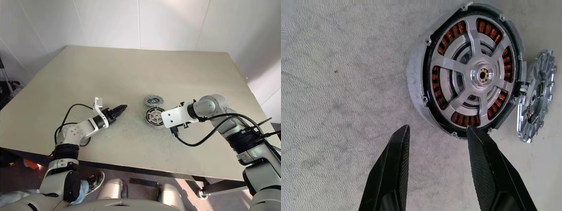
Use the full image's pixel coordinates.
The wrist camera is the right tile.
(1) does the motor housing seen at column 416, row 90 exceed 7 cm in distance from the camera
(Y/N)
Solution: Y
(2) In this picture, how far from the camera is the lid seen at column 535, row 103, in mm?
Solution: The lid seen at column 535, row 103 sits about 183 mm away.
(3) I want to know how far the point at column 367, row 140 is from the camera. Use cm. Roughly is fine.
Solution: Around 12 cm.
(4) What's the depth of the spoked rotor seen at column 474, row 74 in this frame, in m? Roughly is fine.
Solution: 0.12 m.
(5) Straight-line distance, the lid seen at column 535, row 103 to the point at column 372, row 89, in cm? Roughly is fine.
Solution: They're about 17 cm apart.
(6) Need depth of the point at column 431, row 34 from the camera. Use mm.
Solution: 102 mm, roughly.
